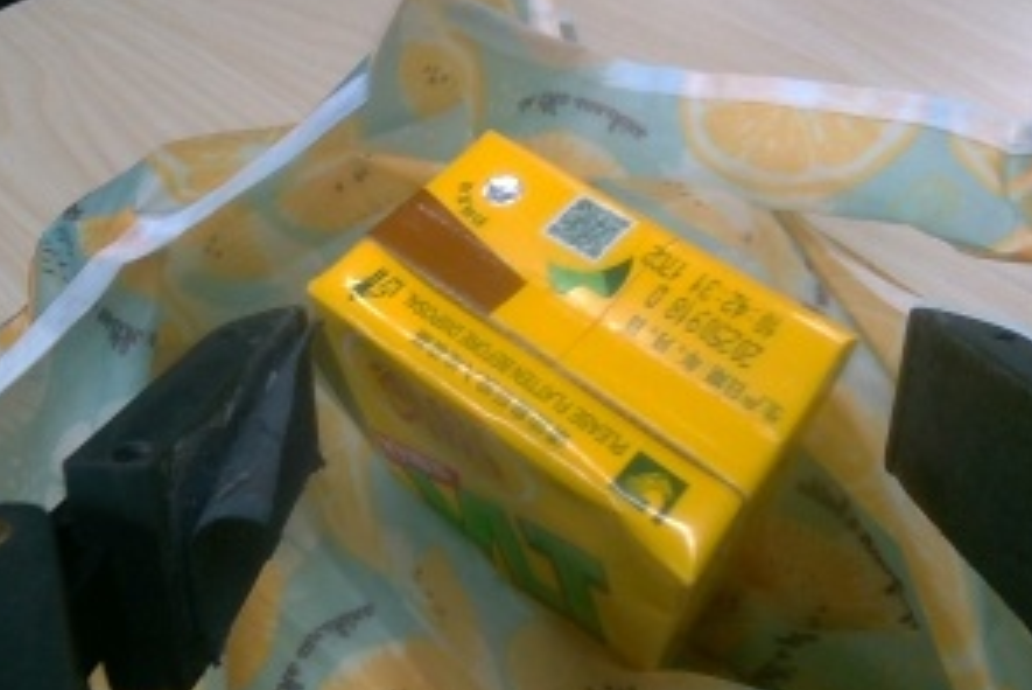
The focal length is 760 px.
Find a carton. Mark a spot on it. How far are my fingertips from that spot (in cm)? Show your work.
Where the fingertips would meet: at (590, 338), depth ≈ 11.2 cm
Carton: at (543, 401), depth ≈ 9.4 cm
Ahead = object depth - fingertip depth = 9.4 - 11.2 = -1.8 cm
Right of the fingertips ≈ -0.7 cm
Down from the fingertips ≈ 0.7 cm
Total distance = sqrt(ahead^2 + right^2 + down^2) = sqrt((-1.8)^2 + (-0.7)^2 + 0.7^2) = 2.1 cm
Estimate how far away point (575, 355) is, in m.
0.098
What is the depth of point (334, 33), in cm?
31.1
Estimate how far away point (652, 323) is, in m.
0.100
